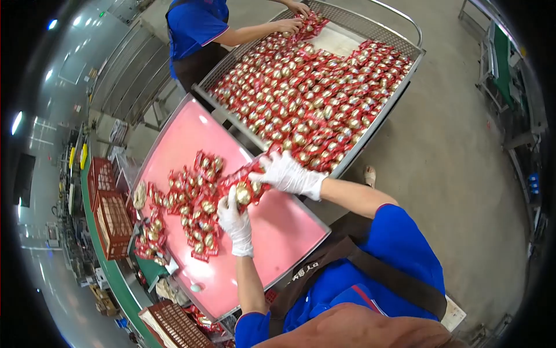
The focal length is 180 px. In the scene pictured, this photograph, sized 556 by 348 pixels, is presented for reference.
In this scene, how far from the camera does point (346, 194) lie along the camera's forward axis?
382 millimetres

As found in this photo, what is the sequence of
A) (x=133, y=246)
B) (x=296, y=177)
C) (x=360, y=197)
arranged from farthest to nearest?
(x=133, y=246) → (x=296, y=177) → (x=360, y=197)

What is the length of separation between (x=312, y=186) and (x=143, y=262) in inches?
55.28

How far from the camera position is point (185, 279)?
778 millimetres

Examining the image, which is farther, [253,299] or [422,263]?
[253,299]

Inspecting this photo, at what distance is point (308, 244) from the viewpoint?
0.626m

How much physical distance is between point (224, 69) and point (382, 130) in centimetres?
128.5

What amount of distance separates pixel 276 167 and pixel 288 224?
288mm

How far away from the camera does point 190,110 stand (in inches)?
34.42

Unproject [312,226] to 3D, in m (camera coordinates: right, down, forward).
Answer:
(0.112, 0.194, 0.630)

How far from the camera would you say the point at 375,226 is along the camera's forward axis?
30.5 centimetres

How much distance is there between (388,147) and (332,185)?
119.6 cm

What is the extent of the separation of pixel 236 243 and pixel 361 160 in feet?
3.868

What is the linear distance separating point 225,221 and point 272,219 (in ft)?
0.792

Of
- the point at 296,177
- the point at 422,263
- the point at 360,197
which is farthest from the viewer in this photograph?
the point at 296,177

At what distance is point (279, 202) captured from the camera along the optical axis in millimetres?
664

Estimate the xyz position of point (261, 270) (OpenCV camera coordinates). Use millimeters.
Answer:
(-88, 401, 659)

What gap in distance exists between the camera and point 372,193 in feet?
1.182

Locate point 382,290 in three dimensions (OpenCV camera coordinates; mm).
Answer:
(129, 149, 166)

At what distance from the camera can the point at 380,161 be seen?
4.204ft

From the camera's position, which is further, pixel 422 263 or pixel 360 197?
pixel 360 197

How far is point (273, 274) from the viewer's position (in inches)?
25.47
